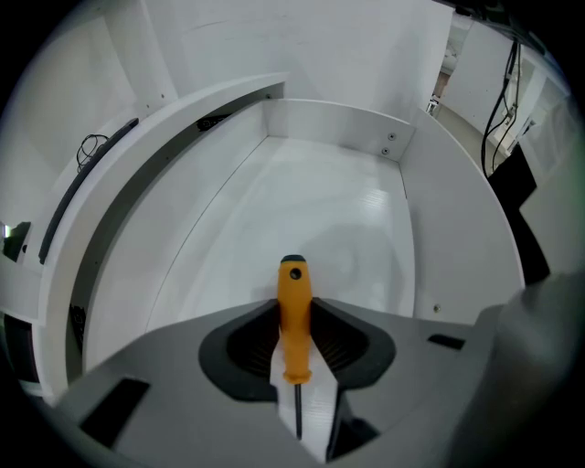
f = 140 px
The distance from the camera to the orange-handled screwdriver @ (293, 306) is 0.095 m.
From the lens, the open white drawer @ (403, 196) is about 0.188 m away.
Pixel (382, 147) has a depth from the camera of 0.222 m.
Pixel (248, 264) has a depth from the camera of 0.146 m.
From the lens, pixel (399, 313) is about 0.116 m away.
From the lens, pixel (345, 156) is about 0.234 m away.
